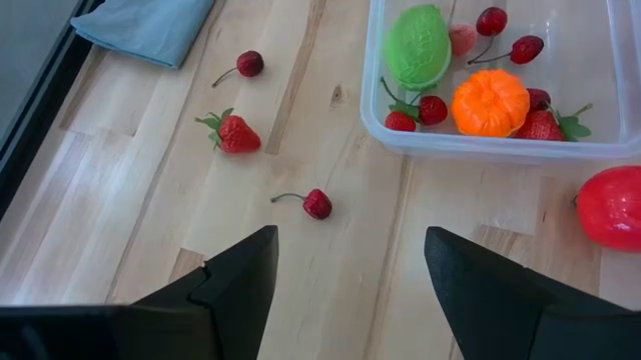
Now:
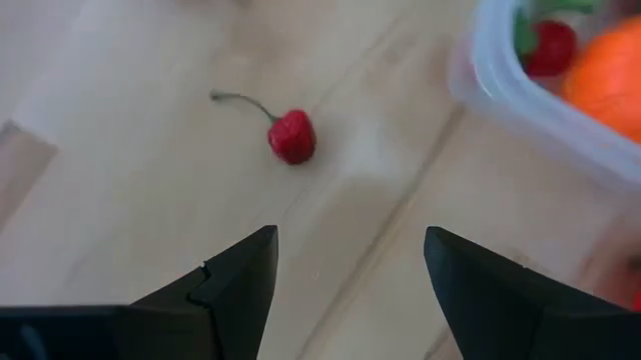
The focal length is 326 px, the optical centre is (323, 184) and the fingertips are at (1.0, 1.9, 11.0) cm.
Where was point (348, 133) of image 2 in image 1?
[347, 193]
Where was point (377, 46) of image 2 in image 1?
[346, 145]
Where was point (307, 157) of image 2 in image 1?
[329, 212]
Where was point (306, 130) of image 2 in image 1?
[322, 197]
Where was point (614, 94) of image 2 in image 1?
[471, 114]
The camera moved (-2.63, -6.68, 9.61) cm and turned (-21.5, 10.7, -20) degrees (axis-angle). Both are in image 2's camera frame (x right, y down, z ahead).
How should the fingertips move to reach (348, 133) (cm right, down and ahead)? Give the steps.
Same point in image 1: (347, 193)
Lens distortion: small
Without the rotation = (347, 193) rotated by (21.5, -10.7, 20) degrees = (304, 65)
Shift in y = 65 - 133 = -68 px
Pixels from centre = 65 - 184 = -119 px
Depth = (focal length × move down - pixels from centre × move ahead) / shift = (326 × (-6.68) - (-119) × 9.61) / (-68) = (-2177.68 - (-1143.59)) / (-68) = -1034.09 / (-68) = 15.2 cm
Right of the camera = (x - centre x) × depth / focal length = (348 - 323) × 15.2 / 326 = 1.2 cm
Down from the camera = (y - centre y) × depth / focal length = (133 - 184) × 15.2 / 326 = -2.4 cm
From the fingertips = (right, down, depth) - fingertips = (1.2, -2.4, 15.2) - (1.0, 1.9, 11.0) = (0.2, -4.3, 4.2) cm
Would the fingertips close on that exact spot? no
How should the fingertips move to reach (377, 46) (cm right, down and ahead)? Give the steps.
Same point in image 1: (346, 145)
Lens distortion: small
Without the rotation = (346, 145) rotated by (21.5, -10.7, 20) degrees = (321, 12)
Shift in x = 321 - 377 = -56 px
Pixels from centre = 321 - 323 = -2 px
Depth = (focal length × move right - pixels from centre × move ahead) / shift = (326 × (-2.63) - (-2) × 9.61) / (-56) = (-857.38 - (-19.22)) / (-56) = -838.16 / (-56) = 15.0 cm
Right of the camera = (x - centre x) × depth / focal length = (377 - 323) × 15.0 / 326 = 2.5 cm
Down from the camera = (y - centre y) × depth / focal length = (46 - 184) × 15.0 / 326 = -6.3 cm
From the fingertips = (right, down, depth) - fingertips = (2.5, -6.3, 15.0) - (1.0, 1.9, 11.0) = (1.5, -8.2, 4.0) cm
Would the fingertips close on that exact spot? no
